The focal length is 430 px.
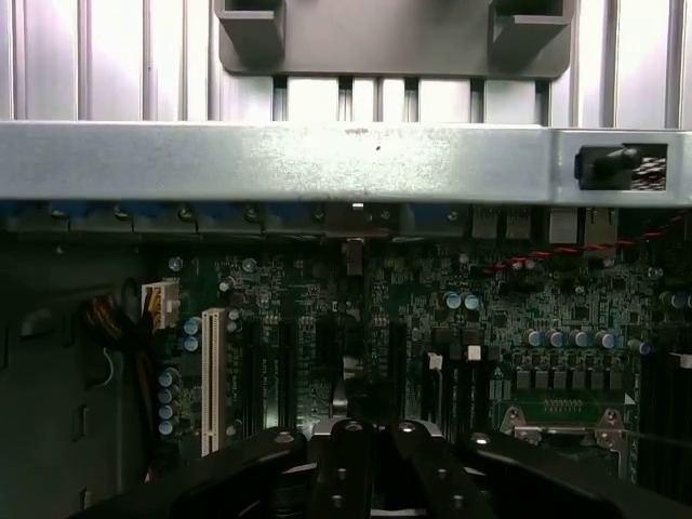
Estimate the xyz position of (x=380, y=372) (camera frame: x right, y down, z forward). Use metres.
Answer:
(0.020, 0.060, 0.238)

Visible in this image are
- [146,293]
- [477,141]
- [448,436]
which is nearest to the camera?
[477,141]

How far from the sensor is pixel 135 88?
0.257 metres

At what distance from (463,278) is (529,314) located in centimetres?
4.3

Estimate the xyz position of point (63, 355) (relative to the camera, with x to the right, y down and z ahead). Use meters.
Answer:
(-0.115, 0.037, 0.172)

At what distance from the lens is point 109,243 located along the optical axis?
7.88 inches

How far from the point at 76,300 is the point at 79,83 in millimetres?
155

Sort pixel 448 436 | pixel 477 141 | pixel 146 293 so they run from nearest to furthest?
pixel 477 141, pixel 146 293, pixel 448 436

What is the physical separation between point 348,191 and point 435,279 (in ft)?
0.526

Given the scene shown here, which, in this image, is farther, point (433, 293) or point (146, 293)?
point (433, 293)

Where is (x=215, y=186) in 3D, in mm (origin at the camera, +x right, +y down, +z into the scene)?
(-27, -16, 89)

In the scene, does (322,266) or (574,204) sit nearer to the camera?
(574,204)

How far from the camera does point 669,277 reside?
0.238m

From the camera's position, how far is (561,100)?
0.256 meters

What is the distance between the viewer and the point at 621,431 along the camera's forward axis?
23.9cm

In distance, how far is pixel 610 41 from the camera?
0.838ft

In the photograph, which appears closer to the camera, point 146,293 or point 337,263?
point 146,293

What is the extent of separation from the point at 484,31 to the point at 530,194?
0.209 m

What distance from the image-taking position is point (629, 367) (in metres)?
0.239

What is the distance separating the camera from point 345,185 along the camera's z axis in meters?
0.089

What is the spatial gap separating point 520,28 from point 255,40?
0.141 m

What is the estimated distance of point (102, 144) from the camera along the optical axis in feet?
0.292

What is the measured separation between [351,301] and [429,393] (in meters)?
0.067
